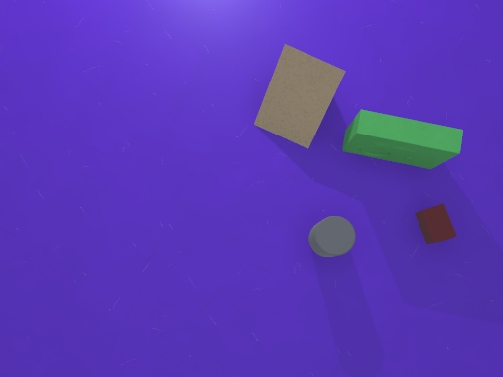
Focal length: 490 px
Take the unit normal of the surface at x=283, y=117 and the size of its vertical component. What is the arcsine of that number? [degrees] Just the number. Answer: 45
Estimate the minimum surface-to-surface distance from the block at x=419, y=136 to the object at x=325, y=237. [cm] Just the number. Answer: 9.6
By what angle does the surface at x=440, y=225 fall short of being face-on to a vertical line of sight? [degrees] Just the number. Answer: 0
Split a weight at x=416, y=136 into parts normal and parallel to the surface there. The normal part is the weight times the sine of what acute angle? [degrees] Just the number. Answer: 90
